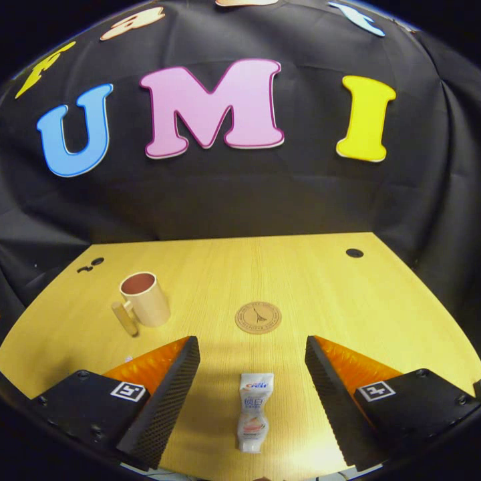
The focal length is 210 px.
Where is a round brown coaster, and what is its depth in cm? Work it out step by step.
Location: (258, 316)
Edges: (234, 317), (281, 317)
Span in pixels = 281 - 234 = 47 px
Real span: about 8.6 cm
Distance = focal length * real span / span in pixels = 210 * 8.6 / 47 = 38.4 cm
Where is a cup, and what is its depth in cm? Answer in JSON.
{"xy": [143, 300], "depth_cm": 31.7}
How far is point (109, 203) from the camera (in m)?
0.560
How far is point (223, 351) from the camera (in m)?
0.308
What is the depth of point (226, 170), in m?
0.519
